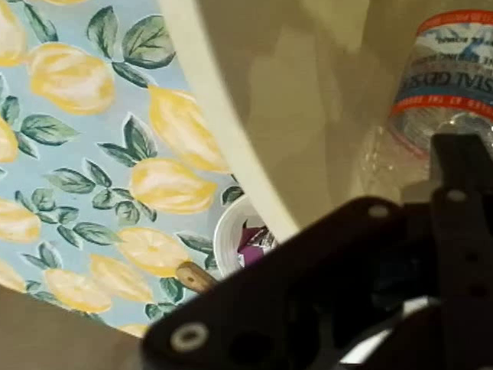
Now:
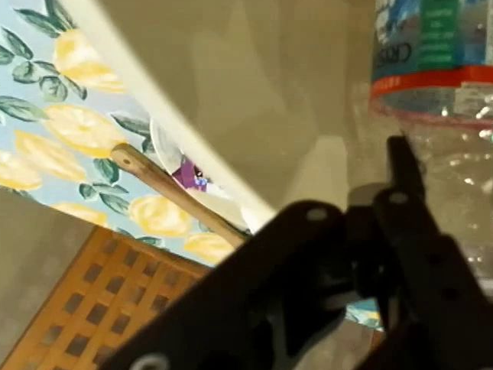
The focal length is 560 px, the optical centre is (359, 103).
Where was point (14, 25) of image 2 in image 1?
[97, 158]
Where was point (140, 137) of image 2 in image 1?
[203, 255]
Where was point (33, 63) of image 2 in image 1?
[111, 190]
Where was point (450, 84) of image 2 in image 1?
moved
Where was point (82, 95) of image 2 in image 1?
[152, 217]
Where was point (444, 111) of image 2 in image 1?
hidden
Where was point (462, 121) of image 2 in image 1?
hidden
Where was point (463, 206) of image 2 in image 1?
hidden
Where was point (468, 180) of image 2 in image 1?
out of view
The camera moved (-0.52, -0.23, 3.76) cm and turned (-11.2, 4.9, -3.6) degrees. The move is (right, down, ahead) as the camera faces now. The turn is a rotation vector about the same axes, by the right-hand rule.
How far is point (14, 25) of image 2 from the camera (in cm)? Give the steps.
Match in image 1: (97, 158)
Lens distortion: small
Without the rotation = (97, 158) rotated by (11.2, -4.9, 3.6) degrees = (35, 29)
Shift in x = 35 − 14 = 21 px
Pixels from centre = 35 − 359 = -324 px
Depth = (focal length × move right − pixels from centre × move ahead) ÷ shift = (560 × (-0.52) − (-324) × 3.76) ÷ 21 = (-291.2 − (-1218.24)) ÷ 21 = 927.04 ÷ 21 = 44.1 cm
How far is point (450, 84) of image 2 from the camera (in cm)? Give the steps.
Match in image 1: it moved, so can't triangulate
Estimated depth ≈ 14.6 cm
